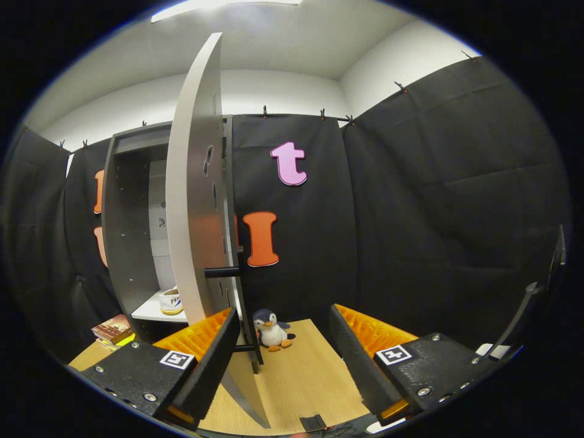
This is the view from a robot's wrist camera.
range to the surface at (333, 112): 166 centimetres
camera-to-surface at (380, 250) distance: 100 centimetres
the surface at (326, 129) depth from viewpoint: 115 centimetres
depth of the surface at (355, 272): 112 centimetres
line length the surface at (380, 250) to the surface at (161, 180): 112 centimetres
